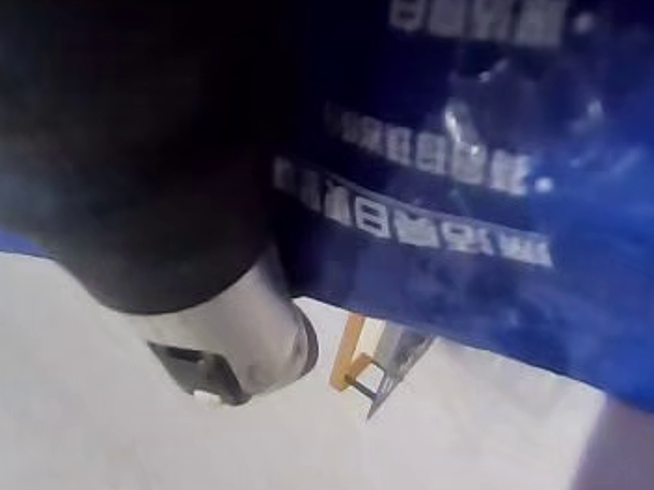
the spot at (353, 479) vs the spot at (295, 190) closest: spot at (295, 190)
the tube at (612, 250) depth (centimeters): 6
true distance the tube at (612, 250) to the spot at (367, 185) (centimeters): 3
the spot at (367, 185) depth estimate (centimeters): 7
the spot at (58, 218) distance from lens (centimeters): 6
the spot at (556, 99) distance from lens (centimeters): 6
the spot at (412, 103) depth estimate (centimeters): 7
the spot at (110, 259) distance from lens (centimeters): 7
